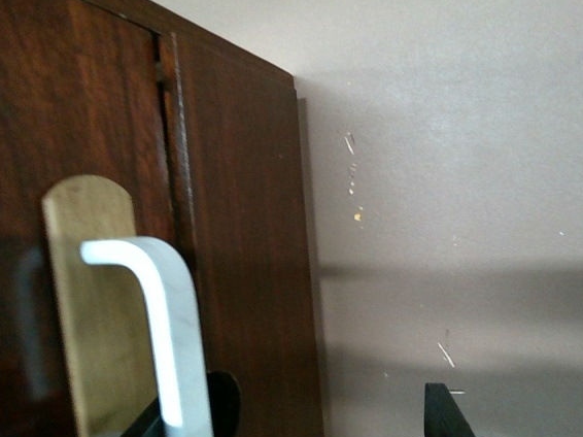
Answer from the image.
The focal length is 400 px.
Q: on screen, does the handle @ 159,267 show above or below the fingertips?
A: Above.
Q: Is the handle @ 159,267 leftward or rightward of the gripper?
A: Left.
